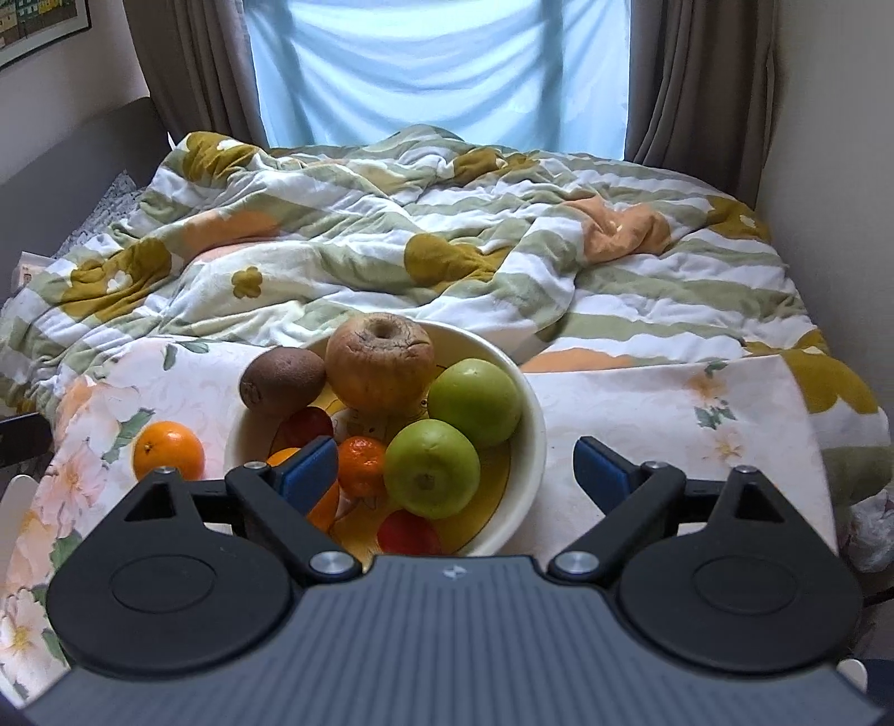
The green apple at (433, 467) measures 5.0 cm across.
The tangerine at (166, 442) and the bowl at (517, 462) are 23.0 cm apart.
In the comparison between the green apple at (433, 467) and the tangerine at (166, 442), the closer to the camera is the green apple.
